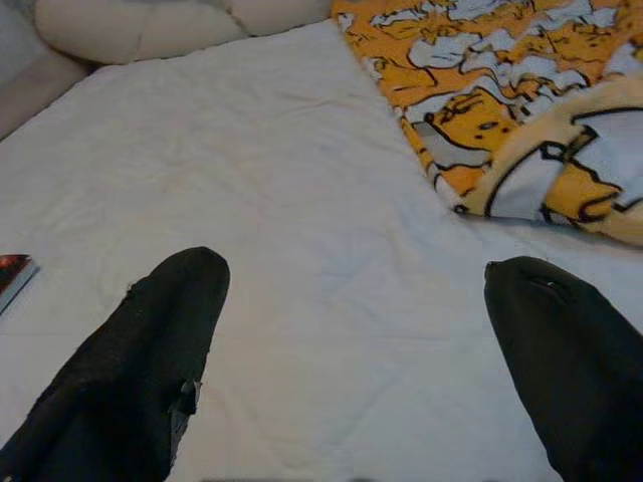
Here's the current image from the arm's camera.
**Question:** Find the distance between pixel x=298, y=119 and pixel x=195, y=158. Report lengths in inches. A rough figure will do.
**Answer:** Around 7 inches, point to point.

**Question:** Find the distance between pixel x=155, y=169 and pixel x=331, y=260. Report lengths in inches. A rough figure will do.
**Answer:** Around 14 inches, point to point.

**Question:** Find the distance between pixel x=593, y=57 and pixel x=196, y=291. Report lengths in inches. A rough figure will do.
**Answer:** Around 29 inches, point to point.

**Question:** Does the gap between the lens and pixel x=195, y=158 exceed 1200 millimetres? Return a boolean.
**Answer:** false

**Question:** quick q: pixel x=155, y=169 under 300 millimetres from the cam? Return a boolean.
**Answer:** false

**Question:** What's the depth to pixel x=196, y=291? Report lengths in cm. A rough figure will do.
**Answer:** Maybe 8 centimetres.

